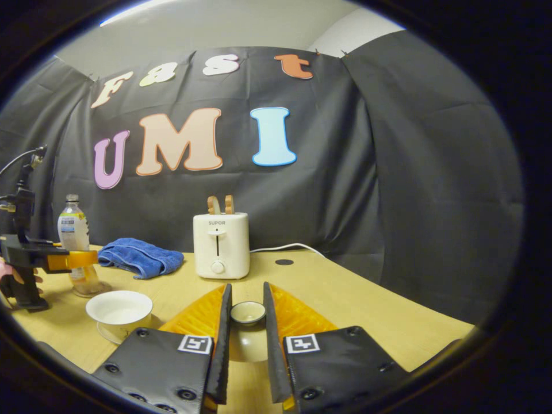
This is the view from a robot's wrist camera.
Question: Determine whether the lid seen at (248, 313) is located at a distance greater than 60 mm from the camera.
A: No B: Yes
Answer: B

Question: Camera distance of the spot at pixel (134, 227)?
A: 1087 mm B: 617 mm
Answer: B

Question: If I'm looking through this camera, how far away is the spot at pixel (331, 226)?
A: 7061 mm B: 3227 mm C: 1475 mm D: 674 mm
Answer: D

